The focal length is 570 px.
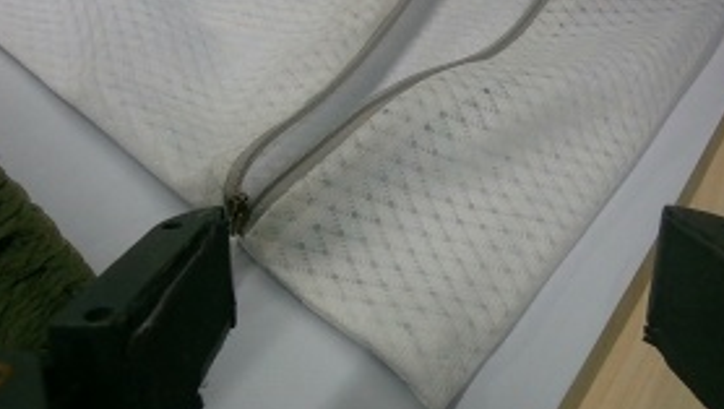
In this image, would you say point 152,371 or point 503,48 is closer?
point 152,371

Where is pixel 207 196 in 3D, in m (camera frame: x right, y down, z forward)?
(-0.049, -0.003, 0.184)

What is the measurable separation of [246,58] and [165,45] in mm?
31

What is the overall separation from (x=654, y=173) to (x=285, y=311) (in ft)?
0.46

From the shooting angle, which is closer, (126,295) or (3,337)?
(126,295)

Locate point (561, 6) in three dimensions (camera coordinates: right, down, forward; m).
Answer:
(0.086, -0.085, 0.237)

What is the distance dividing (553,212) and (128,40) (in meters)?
0.17

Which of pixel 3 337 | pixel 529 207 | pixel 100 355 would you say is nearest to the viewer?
pixel 100 355

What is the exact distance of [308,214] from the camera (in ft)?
0.57

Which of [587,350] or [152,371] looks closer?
[152,371]

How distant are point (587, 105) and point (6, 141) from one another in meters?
0.21

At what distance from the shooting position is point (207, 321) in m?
0.09

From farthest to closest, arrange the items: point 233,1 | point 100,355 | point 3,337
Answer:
1. point 233,1
2. point 3,337
3. point 100,355

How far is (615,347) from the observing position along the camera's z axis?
16.7 centimetres

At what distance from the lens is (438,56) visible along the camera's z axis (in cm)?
22.6

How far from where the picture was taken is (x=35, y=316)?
137 millimetres

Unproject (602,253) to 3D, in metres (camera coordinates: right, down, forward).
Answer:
(0.079, 0.016, 0.180)

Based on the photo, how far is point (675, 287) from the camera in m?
0.09

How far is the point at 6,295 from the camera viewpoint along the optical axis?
0.421ft

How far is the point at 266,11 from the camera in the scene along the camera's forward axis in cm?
24.0

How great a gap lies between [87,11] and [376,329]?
0.18 meters

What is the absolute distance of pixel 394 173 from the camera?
0.18 meters

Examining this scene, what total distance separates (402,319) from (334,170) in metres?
0.05
